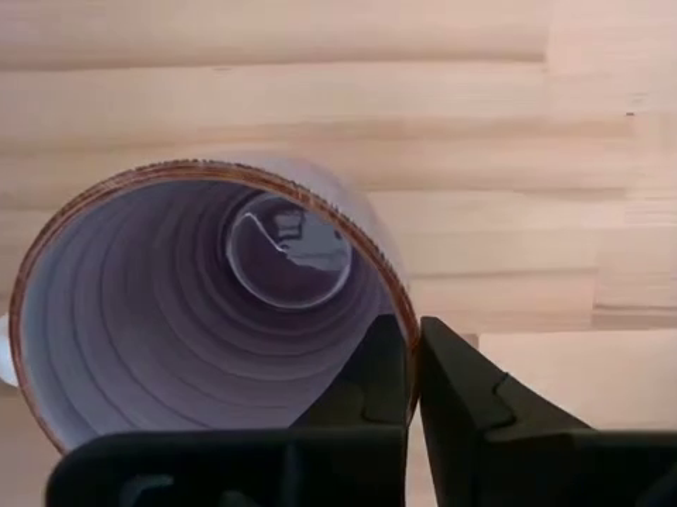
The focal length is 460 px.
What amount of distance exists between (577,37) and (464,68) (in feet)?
0.143

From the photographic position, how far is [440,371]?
78 mm

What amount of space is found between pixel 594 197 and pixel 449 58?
81 mm

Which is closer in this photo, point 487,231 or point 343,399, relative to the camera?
point 343,399

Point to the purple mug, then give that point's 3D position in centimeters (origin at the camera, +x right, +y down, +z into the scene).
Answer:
[202, 316], at (-4.2, 2.0, 14.6)

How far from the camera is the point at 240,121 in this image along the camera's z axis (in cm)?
19.2

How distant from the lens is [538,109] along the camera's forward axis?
0.173 meters

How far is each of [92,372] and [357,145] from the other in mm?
123

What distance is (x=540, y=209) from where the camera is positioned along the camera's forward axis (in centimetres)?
18.2

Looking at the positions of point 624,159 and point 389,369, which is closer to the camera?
point 389,369

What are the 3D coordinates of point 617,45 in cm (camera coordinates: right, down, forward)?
(10.6, -7.9, 16.5)

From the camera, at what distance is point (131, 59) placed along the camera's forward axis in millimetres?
190

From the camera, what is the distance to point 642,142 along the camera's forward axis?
0.171 metres

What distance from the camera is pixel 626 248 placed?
182 mm

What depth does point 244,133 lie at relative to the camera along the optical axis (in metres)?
0.193

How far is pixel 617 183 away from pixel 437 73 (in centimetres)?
8.5

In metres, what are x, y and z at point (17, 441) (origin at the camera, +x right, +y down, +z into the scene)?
(-0.159, 0.094, 0.238)
